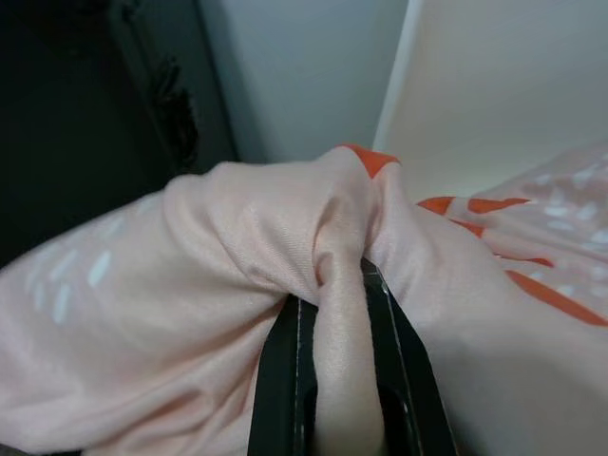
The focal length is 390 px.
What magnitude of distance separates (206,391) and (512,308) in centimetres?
8.6

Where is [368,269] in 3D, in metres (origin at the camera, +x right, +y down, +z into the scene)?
(0.015, 0.011, 0.097)

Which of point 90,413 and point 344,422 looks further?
point 90,413

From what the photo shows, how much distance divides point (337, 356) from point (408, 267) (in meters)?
0.04

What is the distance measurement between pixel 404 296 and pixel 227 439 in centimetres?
6.2

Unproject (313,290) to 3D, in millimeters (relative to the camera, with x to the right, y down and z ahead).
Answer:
(1, 13, 79)

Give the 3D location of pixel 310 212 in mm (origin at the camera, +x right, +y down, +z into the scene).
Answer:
(1, -3, 89)

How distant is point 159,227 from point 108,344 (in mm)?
39

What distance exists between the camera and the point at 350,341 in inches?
2.66

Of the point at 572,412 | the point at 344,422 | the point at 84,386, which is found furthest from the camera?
the point at 84,386

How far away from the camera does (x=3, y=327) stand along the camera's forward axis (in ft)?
0.43

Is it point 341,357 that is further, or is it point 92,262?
point 92,262

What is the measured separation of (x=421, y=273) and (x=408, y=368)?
0.109ft

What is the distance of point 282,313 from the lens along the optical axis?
0.09 m

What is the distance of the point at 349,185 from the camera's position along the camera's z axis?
0.318 feet

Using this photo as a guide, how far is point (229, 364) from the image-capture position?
0.348 ft

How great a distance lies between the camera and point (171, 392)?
11.2 cm

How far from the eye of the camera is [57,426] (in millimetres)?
121

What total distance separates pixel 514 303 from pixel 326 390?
0.209 ft

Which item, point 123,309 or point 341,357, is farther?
point 123,309

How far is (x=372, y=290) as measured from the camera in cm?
8.8

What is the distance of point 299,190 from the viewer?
93mm

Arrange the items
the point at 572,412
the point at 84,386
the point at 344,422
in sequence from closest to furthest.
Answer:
1. the point at 344,422
2. the point at 572,412
3. the point at 84,386
